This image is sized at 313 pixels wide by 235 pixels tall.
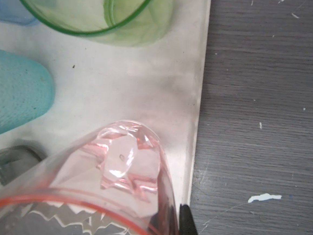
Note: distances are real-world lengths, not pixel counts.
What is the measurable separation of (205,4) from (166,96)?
8.7 cm

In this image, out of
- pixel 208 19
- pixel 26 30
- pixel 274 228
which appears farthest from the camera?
pixel 26 30

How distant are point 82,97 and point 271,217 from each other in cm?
22.9

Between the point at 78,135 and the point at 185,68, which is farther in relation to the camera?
the point at 78,135

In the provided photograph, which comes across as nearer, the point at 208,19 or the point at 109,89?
the point at 208,19

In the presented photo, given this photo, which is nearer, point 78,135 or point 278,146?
point 278,146

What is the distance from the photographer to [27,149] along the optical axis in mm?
217

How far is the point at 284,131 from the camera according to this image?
164 millimetres

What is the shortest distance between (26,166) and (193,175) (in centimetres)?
16.5

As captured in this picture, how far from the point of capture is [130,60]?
184mm

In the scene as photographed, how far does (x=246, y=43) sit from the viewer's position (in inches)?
6.24

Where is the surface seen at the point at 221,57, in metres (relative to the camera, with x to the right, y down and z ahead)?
(0.062, -0.054, 0.166)

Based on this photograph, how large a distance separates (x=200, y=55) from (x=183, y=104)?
0.05 m

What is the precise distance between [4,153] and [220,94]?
211mm

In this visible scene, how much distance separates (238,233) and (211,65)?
169mm

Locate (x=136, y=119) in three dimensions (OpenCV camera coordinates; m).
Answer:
(-0.019, 0.001, 0.193)

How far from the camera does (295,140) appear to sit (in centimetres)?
16.3

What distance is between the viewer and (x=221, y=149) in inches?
7.12

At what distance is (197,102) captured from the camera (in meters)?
0.17

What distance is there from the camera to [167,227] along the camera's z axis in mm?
92

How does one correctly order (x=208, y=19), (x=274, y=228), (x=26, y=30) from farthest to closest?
(x=26, y=30)
(x=274, y=228)
(x=208, y=19)

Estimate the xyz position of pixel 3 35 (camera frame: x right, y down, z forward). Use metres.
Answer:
(-0.154, -0.079, 0.209)

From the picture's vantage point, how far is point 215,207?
19.3 centimetres
